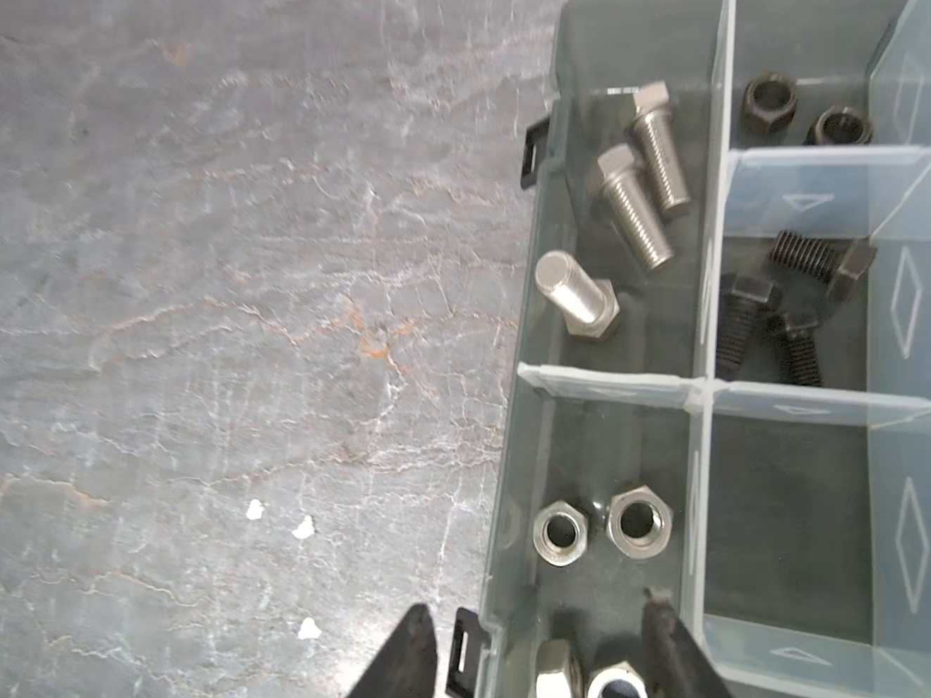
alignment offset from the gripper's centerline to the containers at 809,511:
Right 10.4 cm; down 3.8 cm
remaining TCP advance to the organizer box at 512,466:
7.2 cm
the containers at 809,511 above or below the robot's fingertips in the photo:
Above
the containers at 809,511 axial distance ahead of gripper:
7.6 cm
